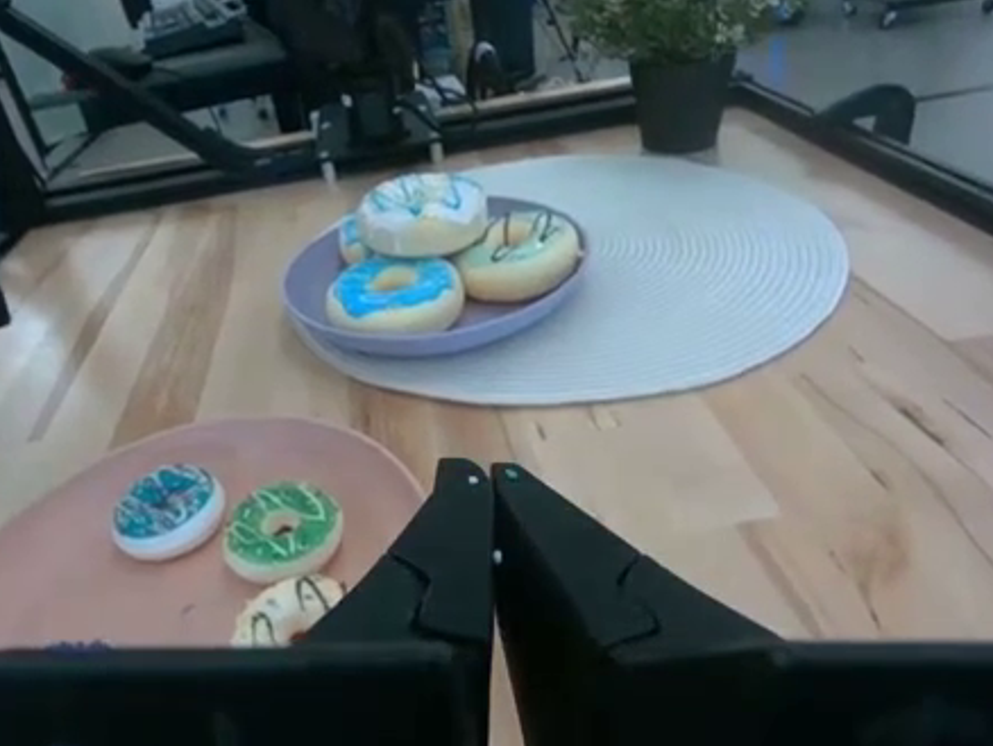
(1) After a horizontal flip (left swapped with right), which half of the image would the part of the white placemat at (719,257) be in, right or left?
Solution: left
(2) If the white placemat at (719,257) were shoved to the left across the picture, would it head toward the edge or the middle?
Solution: the middle
